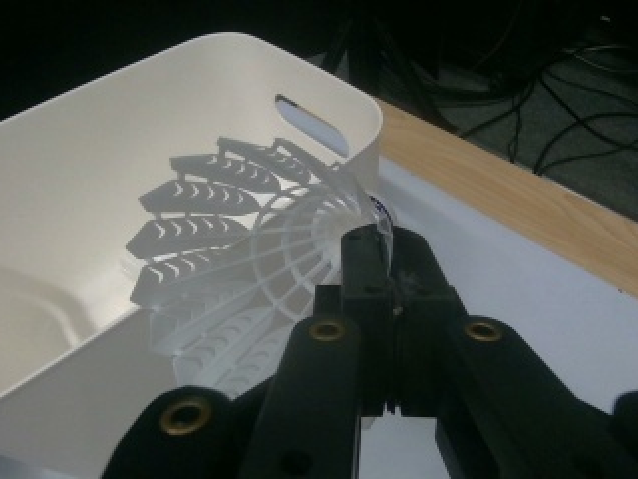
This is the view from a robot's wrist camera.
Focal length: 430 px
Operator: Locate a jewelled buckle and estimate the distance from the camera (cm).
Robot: jewelled buckle not found
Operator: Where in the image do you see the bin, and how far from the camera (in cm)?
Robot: (62, 200), 32 cm
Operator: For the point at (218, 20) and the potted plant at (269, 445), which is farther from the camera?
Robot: not in frame
